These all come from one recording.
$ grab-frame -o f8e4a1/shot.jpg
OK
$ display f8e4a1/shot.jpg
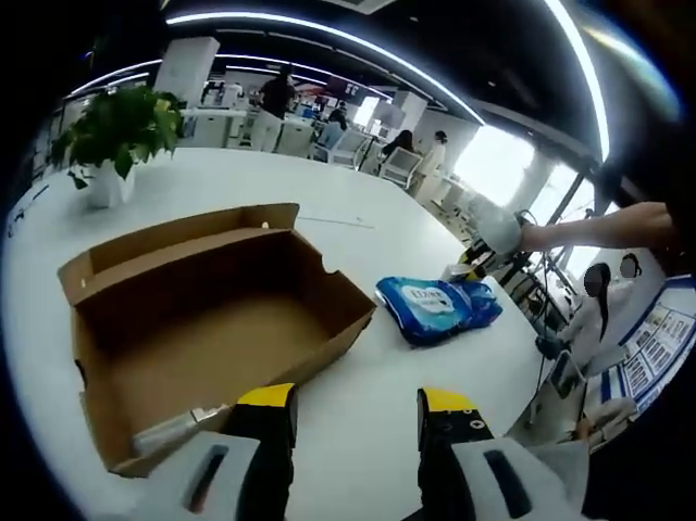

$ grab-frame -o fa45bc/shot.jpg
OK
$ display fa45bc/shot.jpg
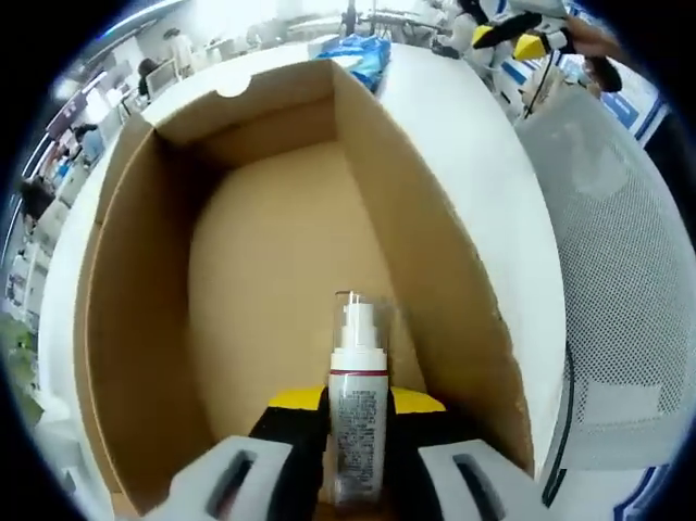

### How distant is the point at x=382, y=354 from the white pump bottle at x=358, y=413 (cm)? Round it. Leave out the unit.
3

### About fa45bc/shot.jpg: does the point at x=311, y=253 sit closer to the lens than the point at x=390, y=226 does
no

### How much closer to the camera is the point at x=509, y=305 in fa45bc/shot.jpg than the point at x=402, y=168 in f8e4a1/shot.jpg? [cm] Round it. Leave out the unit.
259

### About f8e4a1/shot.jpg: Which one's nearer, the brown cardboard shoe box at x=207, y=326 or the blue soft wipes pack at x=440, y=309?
brown cardboard shoe box

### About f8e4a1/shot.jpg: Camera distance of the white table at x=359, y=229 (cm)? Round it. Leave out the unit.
56

